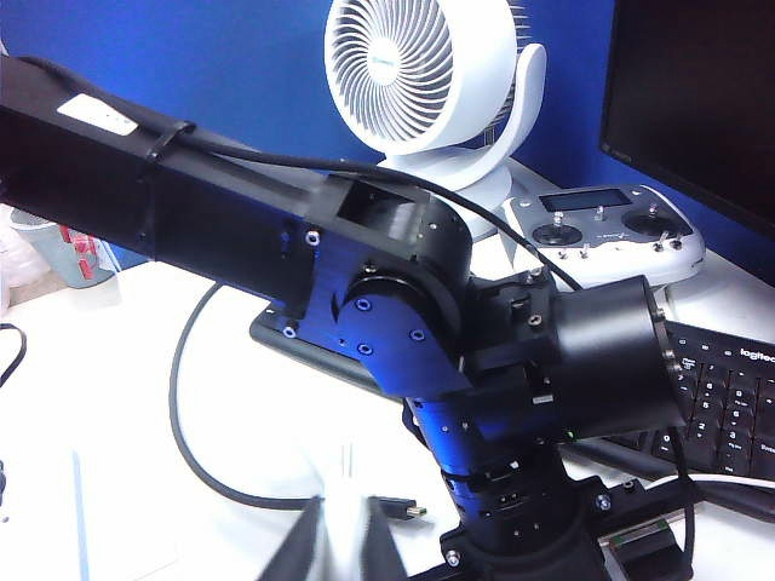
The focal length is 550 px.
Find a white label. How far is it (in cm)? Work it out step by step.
Location: (81, 108)
Endpoints: (66, 101), (137, 127)
Size in pixels = sqrt((137 - 66)^2 + (127 - 101)^2) = 76 px
Physical size: about 2.8 cm
Distance = focal length * physical size / size in pixels = 550 * 2.8 / 76 = 20.3 cm
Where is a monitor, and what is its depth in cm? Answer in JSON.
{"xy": [690, 87], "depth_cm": 37.9}
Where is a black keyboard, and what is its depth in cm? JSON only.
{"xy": [728, 378], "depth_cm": 41.0}
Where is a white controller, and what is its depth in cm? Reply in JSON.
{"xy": [612, 233], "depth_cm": 52.1}
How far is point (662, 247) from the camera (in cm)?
49.7
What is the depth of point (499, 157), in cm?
66.5
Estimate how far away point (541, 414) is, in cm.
22.2
